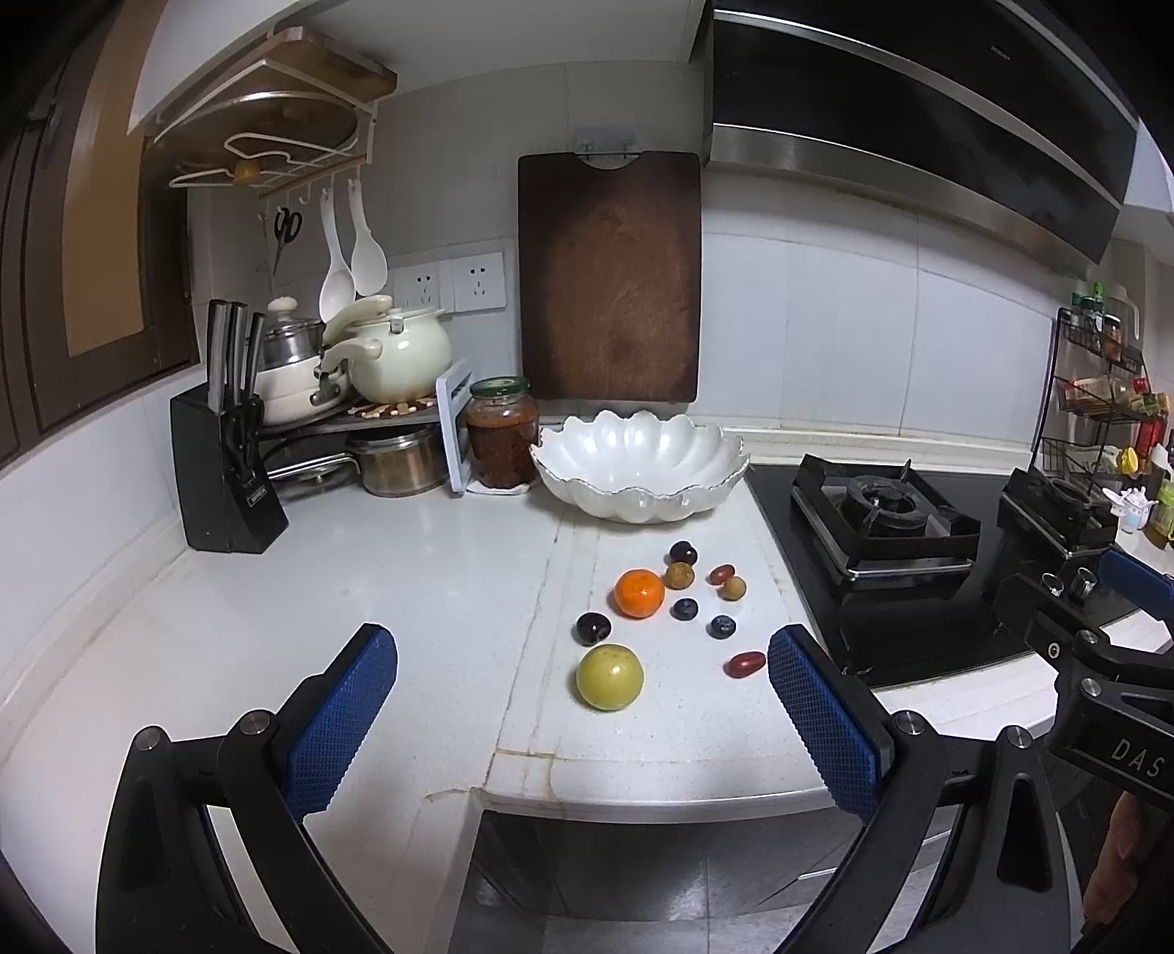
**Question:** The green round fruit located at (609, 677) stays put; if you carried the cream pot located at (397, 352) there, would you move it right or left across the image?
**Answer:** right

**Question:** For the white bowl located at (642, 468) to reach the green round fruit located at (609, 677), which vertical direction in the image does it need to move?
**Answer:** down

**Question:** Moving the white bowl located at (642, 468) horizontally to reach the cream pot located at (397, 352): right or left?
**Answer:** left

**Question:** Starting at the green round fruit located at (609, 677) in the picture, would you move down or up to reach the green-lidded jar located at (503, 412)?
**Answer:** up

